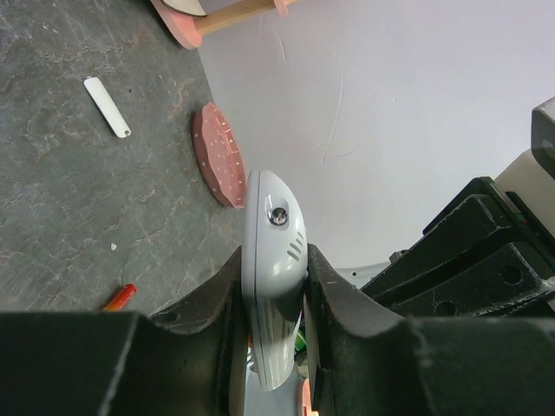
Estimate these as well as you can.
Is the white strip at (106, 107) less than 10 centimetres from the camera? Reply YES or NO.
NO.
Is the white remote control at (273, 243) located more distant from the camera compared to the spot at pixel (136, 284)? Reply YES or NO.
NO.
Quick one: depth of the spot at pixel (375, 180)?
Around 0.773 metres.
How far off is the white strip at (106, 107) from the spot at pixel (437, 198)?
The distance is about 0.691 metres.
